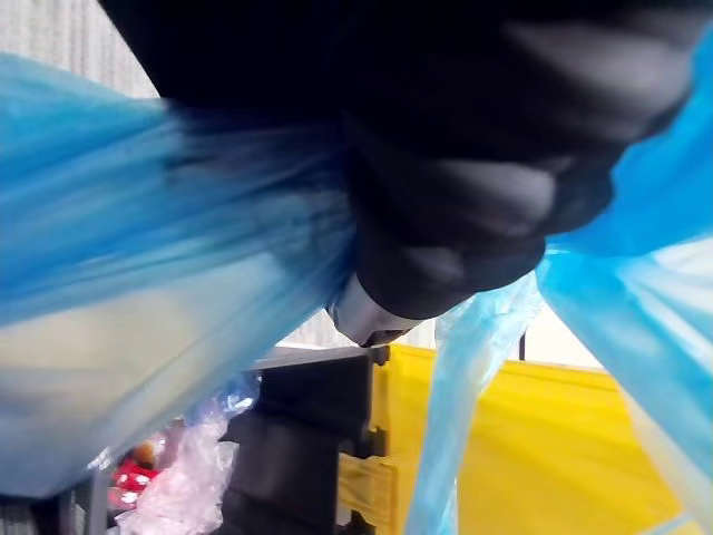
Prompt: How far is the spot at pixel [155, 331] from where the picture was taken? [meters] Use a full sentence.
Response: The estimated depth of the spot at pixel [155, 331] from the camera is 0.110 meters.

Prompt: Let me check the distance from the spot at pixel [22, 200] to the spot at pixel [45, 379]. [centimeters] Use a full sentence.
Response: The distance from the spot at pixel [22, 200] to the spot at pixel [45, 379] is 5.4 centimeters.

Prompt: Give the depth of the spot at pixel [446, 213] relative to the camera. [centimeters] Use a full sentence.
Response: Relative to the camera, the spot at pixel [446, 213] sits at a depth of 6.4 centimeters.

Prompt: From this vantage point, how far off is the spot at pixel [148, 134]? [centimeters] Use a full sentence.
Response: The spot at pixel [148, 134] is at a depth of 9.9 centimeters.

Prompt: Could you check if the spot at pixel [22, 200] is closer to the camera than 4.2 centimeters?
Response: No.

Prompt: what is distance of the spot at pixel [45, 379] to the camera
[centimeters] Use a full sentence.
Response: From where the picture was taken, the spot at pixel [45, 379] is about 10.2 centimeters away.

